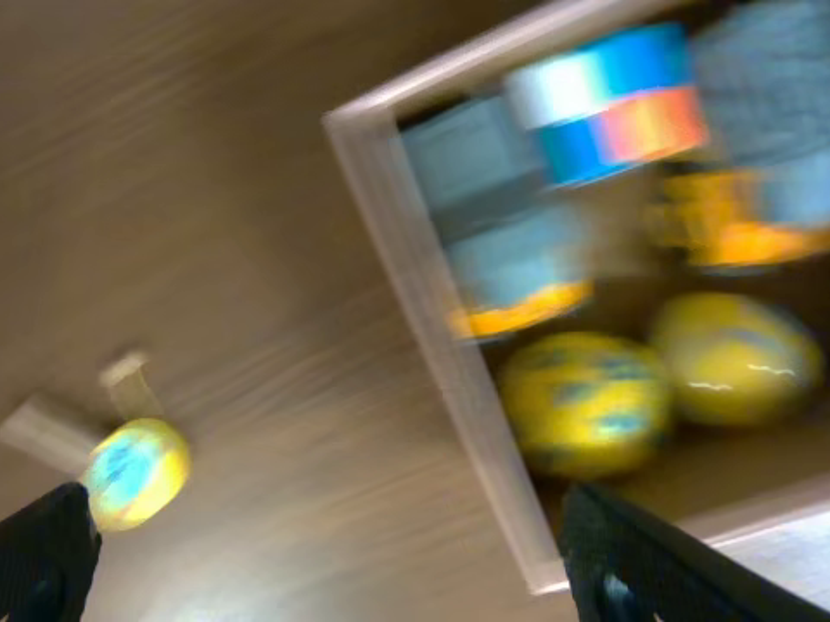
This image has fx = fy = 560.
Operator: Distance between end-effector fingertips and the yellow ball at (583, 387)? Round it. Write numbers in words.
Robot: Seventeen centimetres.
